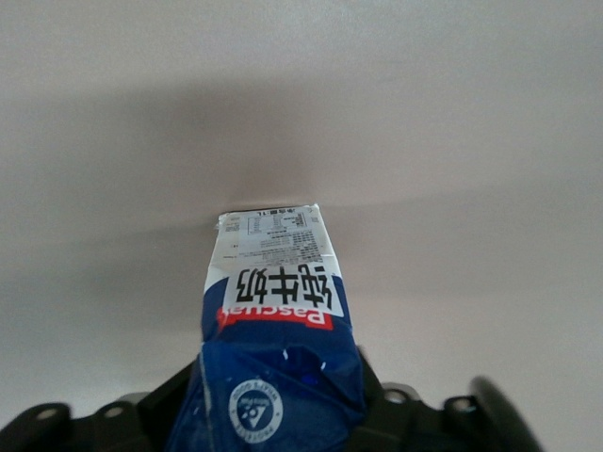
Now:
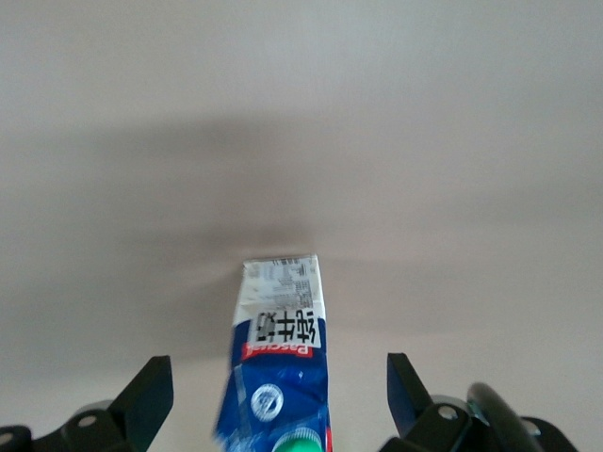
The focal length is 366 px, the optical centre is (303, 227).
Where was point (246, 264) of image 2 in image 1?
[221, 217]
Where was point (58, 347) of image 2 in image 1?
out of view
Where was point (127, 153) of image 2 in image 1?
[36, 56]
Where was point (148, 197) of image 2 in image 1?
[77, 126]
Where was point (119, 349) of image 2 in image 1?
[67, 335]
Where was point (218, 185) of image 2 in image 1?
[176, 105]
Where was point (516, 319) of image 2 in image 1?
[582, 290]
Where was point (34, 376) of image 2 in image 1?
out of view
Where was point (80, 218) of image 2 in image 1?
out of view
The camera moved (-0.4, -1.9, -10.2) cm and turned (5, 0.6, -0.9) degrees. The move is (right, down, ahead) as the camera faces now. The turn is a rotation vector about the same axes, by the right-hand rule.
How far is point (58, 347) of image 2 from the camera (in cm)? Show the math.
Match in image 1: out of view, so can't triangulate
Estimated depth ≈ 39.5 cm
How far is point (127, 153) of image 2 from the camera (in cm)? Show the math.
Match in image 1: (36, 56)
Lens distortion: small
Without the rotation = (36, 56) rotated by (-5, -0.6, 0.9) degrees = (42, 88)
Parallax in x = 42 - 127 = -85 px
Pixels from centre = 42 - 303 = -261 px
Depth = (focal length × move right - pixels from centre × move ahead) / parallax = (366 × (-0.4) - (-261) × (-10.2)) / (-85) = (-146.4 - 2662.2) / (-85) = -2808.6 / (-85) = 33.0 cm
